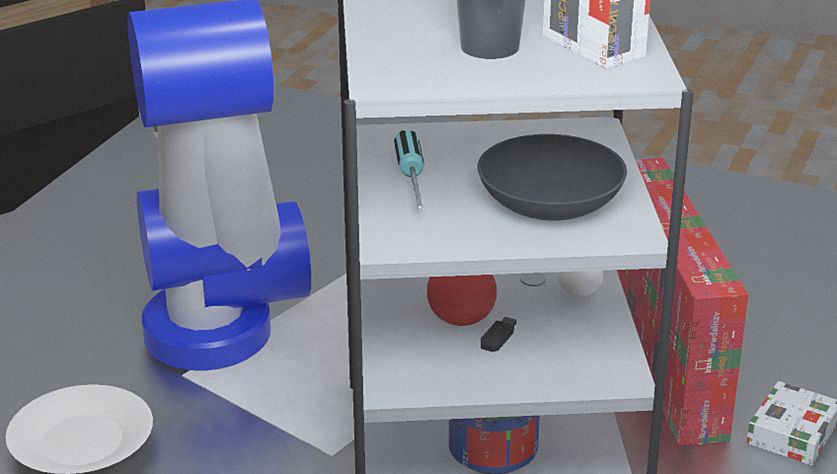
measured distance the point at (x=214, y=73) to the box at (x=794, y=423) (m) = 0.66
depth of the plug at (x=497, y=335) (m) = 1.40
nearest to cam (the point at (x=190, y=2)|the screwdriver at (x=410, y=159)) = screwdriver at (x=410, y=159)
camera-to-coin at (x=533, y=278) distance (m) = 1.49
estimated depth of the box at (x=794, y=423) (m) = 1.52
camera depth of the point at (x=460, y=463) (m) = 1.48
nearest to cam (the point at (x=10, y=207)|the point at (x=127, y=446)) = point at (x=127, y=446)
